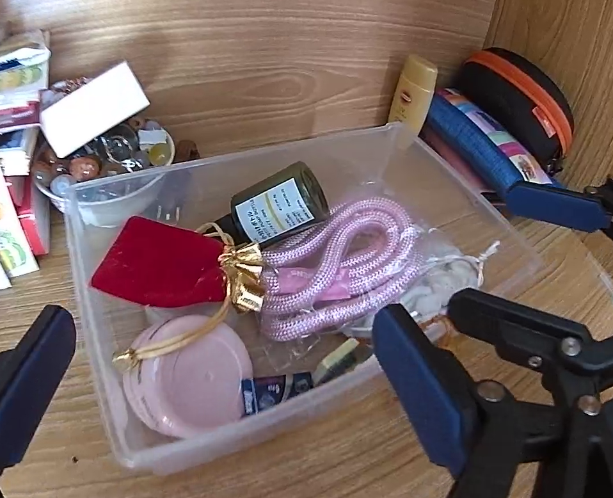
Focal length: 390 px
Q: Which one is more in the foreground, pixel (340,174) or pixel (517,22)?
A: pixel (340,174)
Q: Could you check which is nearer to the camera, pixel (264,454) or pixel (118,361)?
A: pixel (118,361)
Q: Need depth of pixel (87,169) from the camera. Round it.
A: 22 centimeters
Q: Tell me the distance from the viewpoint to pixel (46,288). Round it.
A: 23 centimeters
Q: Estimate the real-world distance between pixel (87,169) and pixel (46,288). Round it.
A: 9 centimeters
